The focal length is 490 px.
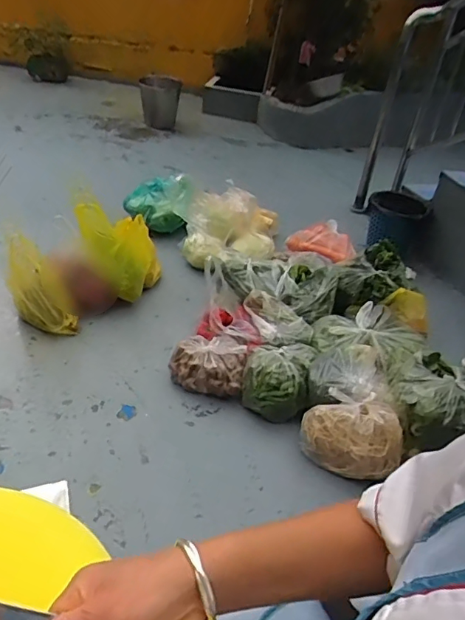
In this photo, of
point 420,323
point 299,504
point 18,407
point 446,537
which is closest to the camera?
point 446,537

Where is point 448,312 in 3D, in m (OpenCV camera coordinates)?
(0.824, 0.010, 1.877)

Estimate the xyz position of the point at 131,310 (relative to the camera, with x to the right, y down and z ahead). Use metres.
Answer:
(-0.393, 0.001, 1.917)

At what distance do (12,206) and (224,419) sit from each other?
1395 millimetres

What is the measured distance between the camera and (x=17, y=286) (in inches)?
65.25

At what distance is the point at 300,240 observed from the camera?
2.10 meters

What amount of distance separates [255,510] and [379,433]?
15.39 inches

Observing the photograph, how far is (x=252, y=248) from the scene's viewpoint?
7.014ft

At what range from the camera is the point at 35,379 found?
154.7cm

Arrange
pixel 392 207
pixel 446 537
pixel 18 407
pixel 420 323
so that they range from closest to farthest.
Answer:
pixel 446 537, pixel 18 407, pixel 420 323, pixel 392 207

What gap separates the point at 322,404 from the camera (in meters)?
1.40

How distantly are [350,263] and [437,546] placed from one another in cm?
164.7

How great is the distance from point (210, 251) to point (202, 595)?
1828 millimetres

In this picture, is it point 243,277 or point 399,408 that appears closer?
point 399,408

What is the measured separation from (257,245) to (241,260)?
0.815 feet

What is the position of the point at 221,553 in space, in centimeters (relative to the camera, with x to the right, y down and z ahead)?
(-0.7, 17.0, 34.3)

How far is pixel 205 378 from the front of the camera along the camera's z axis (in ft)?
5.16

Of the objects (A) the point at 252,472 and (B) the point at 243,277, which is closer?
(A) the point at 252,472

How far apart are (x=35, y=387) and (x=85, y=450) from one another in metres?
0.29

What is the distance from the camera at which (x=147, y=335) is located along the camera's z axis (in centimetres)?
179.9

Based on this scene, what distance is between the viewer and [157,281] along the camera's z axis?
2062mm

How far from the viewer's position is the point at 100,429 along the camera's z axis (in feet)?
4.71

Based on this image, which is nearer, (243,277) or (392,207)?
(243,277)
